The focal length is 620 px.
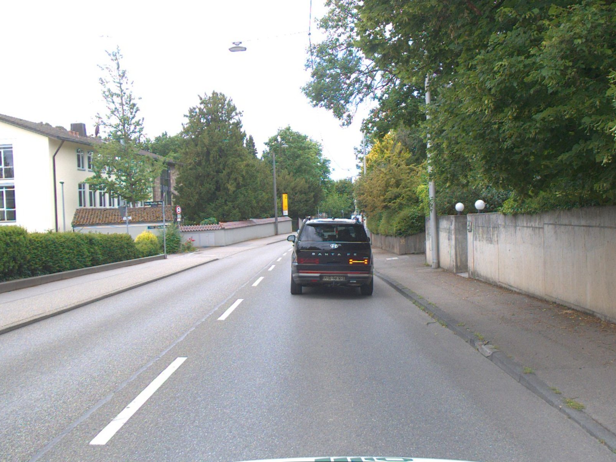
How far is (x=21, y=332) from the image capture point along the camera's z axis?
11017 mm

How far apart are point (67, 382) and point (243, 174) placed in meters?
52.1

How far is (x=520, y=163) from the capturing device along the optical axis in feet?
27.3

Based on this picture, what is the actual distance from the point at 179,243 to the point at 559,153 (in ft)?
124

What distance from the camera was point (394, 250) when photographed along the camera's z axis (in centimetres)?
3041

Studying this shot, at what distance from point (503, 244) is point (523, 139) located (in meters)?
6.62

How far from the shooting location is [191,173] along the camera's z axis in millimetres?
60359

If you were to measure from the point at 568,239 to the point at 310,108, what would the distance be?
1576 centimetres

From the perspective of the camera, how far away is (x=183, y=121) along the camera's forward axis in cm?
6269

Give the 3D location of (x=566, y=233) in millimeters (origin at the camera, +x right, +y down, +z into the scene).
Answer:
(4196, 35, 9923)

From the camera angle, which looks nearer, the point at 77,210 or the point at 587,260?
the point at 587,260

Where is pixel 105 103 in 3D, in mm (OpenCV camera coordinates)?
(-16246, -9764, 50492)

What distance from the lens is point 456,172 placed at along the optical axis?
996cm

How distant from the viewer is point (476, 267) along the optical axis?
15.6m

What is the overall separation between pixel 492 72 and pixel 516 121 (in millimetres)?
646

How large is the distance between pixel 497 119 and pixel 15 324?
9.78 m

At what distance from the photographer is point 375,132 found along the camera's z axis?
22.6 meters

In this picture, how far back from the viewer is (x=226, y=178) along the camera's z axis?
58.3 metres

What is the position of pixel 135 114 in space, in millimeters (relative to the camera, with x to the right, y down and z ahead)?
(-13930, -9009, 50731)

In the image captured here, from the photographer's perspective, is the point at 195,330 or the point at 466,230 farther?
the point at 466,230

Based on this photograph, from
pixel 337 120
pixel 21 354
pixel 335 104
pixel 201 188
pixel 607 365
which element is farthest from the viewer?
pixel 201 188

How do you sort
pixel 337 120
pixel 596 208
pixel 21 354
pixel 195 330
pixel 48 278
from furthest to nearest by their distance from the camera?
pixel 337 120 > pixel 48 278 > pixel 195 330 > pixel 21 354 > pixel 596 208
